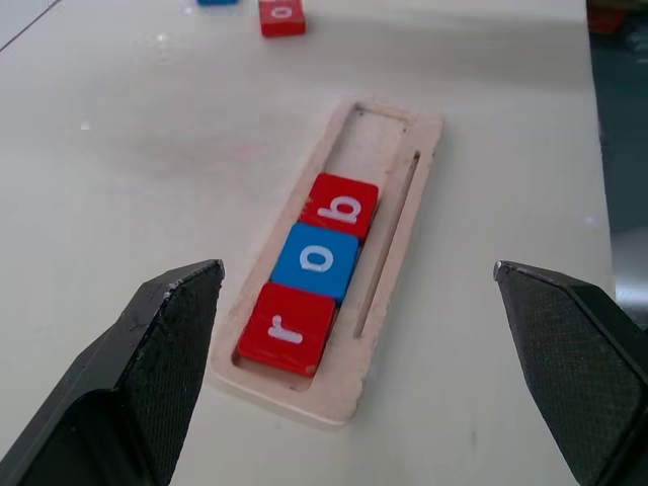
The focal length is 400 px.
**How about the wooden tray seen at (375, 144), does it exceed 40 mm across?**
yes

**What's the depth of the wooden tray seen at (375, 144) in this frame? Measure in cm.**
approximately 21.5 cm

